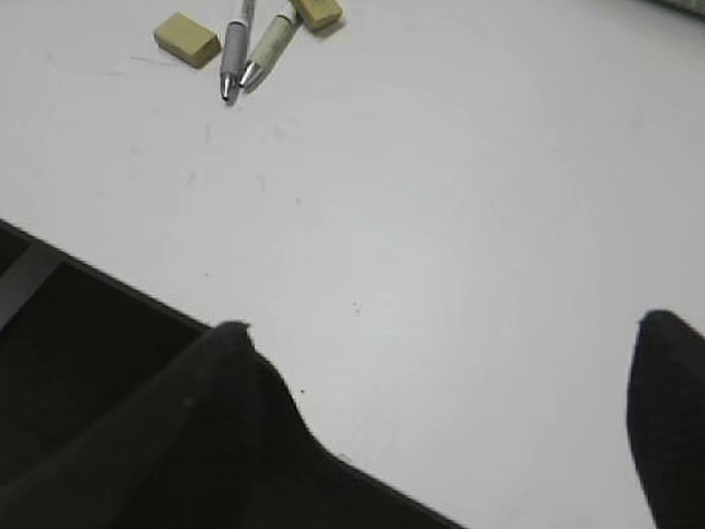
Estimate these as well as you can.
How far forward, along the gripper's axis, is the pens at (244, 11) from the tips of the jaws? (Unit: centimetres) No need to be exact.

37cm.

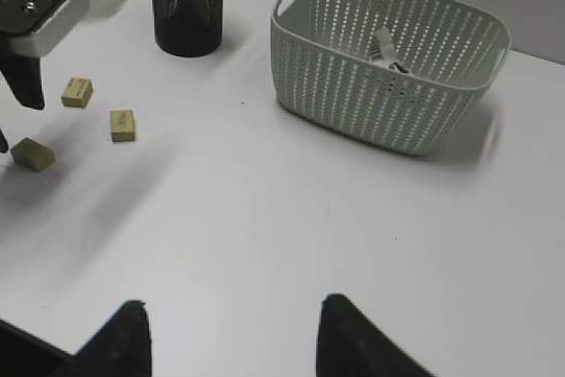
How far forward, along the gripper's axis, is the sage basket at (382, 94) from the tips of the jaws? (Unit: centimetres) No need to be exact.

35cm.

